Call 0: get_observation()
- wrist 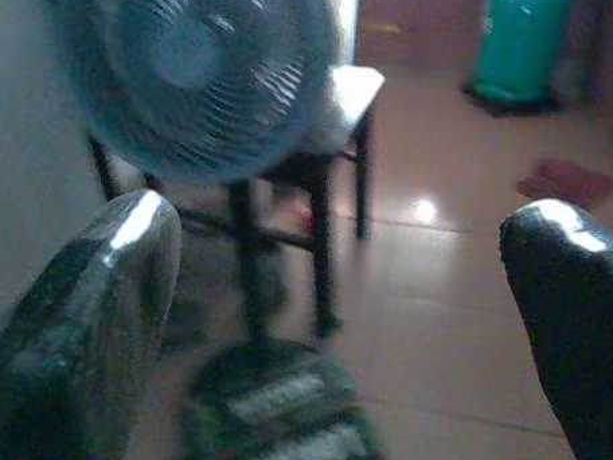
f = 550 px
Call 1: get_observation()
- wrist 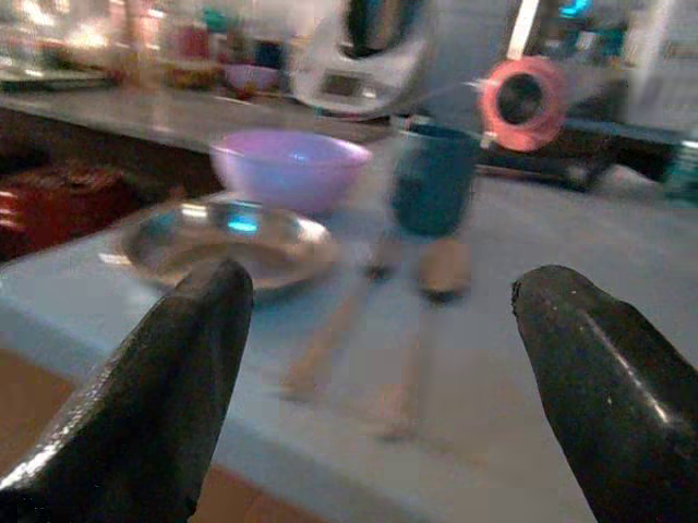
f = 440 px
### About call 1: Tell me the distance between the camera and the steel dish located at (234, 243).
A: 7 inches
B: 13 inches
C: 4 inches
B

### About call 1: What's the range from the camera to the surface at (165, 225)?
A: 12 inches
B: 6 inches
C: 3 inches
A

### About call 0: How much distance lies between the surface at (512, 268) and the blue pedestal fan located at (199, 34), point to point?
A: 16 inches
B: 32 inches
A

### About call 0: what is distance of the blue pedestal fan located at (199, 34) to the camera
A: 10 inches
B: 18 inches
B

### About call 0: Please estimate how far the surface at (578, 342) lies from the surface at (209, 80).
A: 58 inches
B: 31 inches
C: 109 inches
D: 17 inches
D

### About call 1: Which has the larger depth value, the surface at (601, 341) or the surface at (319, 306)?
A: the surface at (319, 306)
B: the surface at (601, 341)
A

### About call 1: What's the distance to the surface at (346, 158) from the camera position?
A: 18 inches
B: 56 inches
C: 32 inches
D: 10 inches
A

